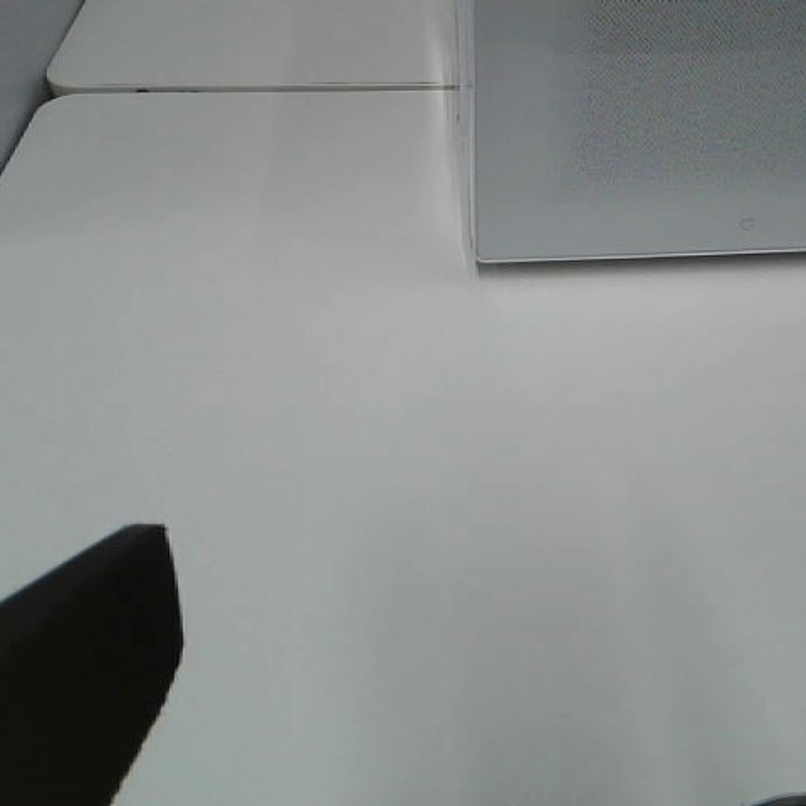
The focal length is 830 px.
What side-to-side motion aligns the claw with the microwave at [741, 116]? -> Roughly 0.128 meters right.
To have my jaws aim straight at the microwave at [741, 116], which way in my camera view: up or down? -> Needs to go up.
How far does the hand need to go straight ahead to be even with the microwave at [741, 116]? -> I'd say 0.373 meters.
